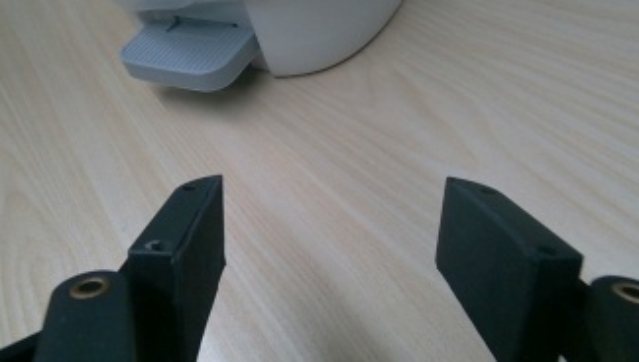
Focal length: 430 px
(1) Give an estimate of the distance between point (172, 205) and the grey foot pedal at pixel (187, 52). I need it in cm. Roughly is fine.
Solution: 14 cm
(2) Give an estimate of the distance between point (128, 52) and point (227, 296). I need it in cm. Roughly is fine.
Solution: 14 cm
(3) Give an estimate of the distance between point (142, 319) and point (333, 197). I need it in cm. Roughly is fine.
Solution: 11 cm
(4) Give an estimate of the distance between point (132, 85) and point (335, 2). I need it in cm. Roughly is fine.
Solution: 13 cm
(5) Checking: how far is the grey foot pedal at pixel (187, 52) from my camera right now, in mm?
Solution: 199 mm
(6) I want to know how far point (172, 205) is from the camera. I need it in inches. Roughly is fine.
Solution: 3 in
